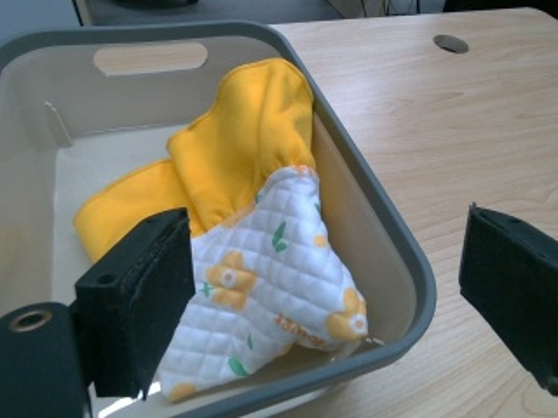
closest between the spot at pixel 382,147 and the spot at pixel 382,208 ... The spot at pixel 382,208.
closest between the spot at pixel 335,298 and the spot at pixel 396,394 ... The spot at pixel 335,298.
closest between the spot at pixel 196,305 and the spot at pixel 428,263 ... The spot at pixel 428,263.
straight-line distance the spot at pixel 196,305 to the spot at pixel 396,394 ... 12.6 cm.
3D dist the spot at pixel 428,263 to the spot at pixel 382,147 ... 20.4 cm.
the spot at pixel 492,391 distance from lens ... 22.1 cm.
